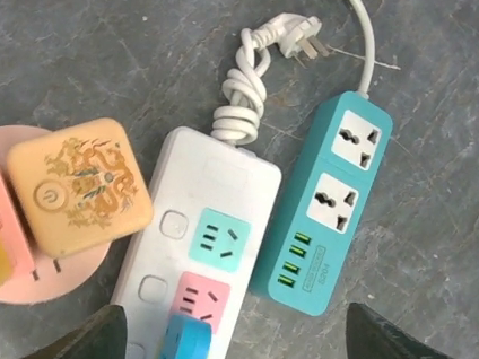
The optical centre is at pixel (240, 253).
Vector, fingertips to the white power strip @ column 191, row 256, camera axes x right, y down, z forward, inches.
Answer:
[-1.1, -0.6, 6.2]
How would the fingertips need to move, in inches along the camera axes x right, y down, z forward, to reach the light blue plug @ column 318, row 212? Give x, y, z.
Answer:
[2.2, -1.8, 7.4]
